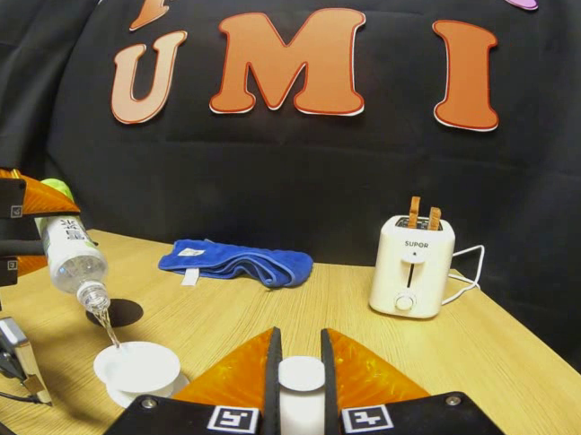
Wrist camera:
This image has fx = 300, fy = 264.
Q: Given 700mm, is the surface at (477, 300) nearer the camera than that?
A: yep
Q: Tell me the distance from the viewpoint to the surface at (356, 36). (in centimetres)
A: 46.4cm
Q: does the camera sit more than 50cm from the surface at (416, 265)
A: nope
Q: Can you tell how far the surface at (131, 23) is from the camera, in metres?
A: 0.613m
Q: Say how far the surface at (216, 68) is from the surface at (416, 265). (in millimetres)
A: 613mm
